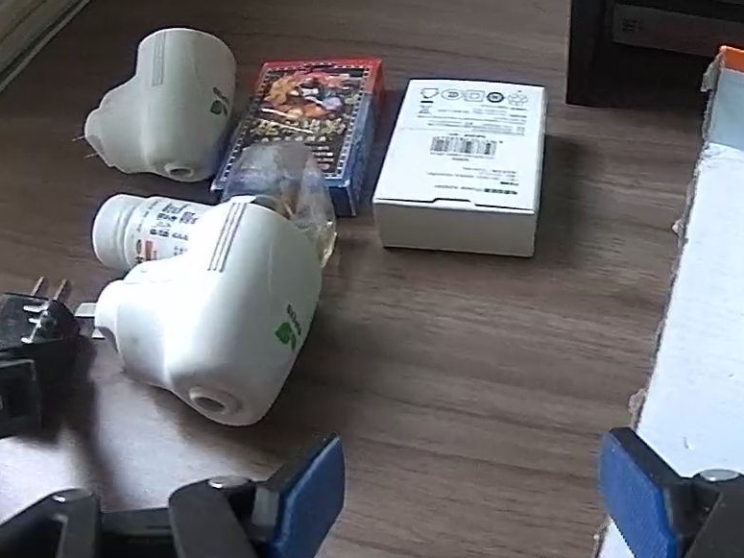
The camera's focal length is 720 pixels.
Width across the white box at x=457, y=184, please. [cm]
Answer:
5.9 cm
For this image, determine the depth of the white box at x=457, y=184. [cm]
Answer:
25.6 cm
